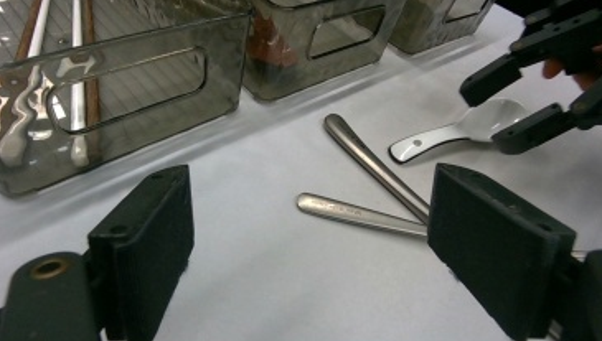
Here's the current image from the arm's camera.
**Question:** Camera-wise, the point at [551, 157] or the point at [7, 58], which is closer?
**Answer:** point at [7, 58]

**Question:** Camera-wise, the point at [357, 315] or the point at [330, 168], which is closer?
**Answer:** point at [357, 315]

**Question:** Camera-wise, the point at [129, 137] or the point at [467, 267], which is closer?
**Answer:** point at [467, 267]

**Question:** what depth is the point at [268, 336] at
[m] Number only.
**Answer:** 0.164

**Question:** How far is the point at [129, 137] located from the point at [467, 267], in m? Number only.
**Answer:** 0.183

**Question:** What is the Euclidean distance between the point at [551, 157] and the point at [357, 315], in m? Number only.
**Answer:** 0.238

